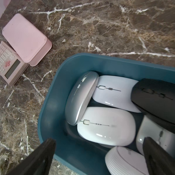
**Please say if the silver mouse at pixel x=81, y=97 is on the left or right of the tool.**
left

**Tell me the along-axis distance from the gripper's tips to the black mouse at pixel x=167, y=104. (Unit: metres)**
0.049 m

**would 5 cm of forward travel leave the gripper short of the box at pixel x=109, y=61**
yes

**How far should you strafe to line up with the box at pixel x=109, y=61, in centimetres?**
2.1 cm to the right

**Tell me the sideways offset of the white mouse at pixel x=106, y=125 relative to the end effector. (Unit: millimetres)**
15 mm to the right

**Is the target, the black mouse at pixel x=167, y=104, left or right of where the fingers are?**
right

